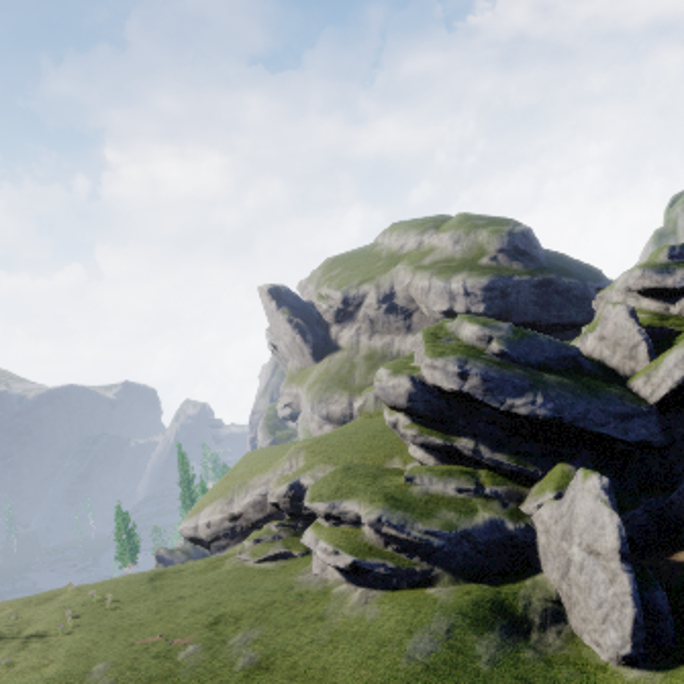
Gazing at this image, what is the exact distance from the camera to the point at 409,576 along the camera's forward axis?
37.8 m

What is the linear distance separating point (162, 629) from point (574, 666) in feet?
76.0

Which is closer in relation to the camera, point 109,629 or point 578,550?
point 578,550

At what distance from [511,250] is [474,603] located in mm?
42773

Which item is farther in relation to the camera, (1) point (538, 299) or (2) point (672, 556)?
(1) point (538, 299)

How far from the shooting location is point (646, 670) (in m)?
29.5

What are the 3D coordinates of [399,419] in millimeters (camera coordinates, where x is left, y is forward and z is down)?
(-4150, 47204, 5728)

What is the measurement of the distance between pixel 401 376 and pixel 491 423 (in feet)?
22.5

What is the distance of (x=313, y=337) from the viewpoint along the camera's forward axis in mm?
78785

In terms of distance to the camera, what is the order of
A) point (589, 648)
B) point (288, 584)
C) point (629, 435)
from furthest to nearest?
point (288, 584), point (629, 435), point (589, 648)

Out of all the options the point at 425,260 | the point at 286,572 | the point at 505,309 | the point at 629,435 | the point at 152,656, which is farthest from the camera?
the point at 425,260

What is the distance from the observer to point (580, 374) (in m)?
41.4

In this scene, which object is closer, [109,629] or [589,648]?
[589,648]

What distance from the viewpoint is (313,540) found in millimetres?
42161

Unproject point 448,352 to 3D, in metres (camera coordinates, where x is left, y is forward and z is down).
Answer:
(-6.99, 43.03, 0.77)

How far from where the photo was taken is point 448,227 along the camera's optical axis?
7727cm

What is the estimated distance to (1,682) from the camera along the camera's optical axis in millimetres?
34840

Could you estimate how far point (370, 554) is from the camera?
3908cm

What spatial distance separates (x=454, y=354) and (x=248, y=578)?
2108 centimetres

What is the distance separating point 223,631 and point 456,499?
16.0 metres

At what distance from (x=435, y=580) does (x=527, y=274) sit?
37.8m

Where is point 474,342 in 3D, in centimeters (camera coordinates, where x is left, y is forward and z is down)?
(-884, 4353, 10)

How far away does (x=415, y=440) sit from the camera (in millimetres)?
45014
